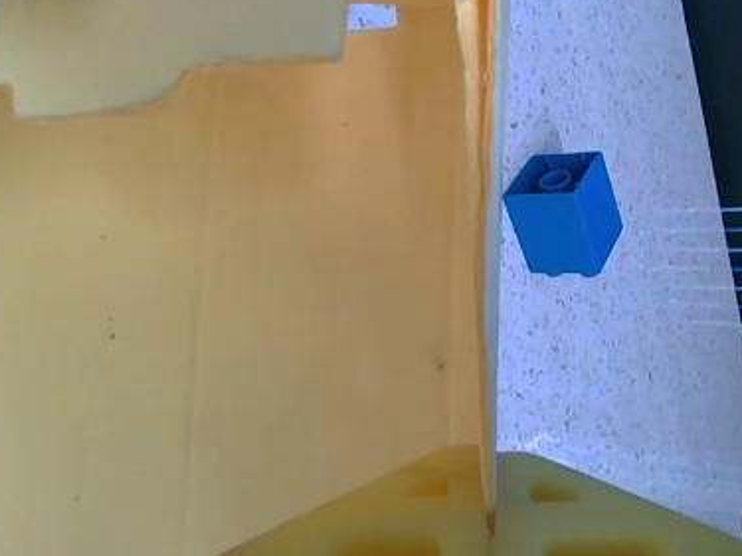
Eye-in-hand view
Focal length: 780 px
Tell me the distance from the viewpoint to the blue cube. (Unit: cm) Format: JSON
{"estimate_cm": 29.5}
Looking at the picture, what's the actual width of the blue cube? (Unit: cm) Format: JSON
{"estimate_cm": 4.2}
